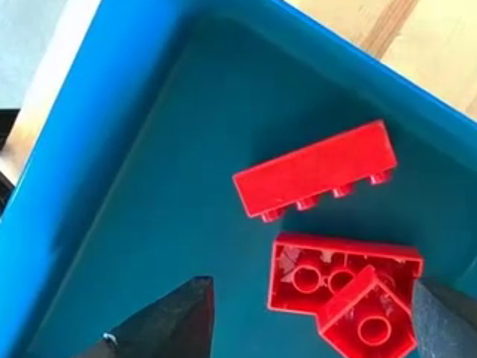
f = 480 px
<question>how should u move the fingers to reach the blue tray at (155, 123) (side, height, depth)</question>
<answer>left by 70 mm, up by 19 mm, forward by 140 mm</answer>
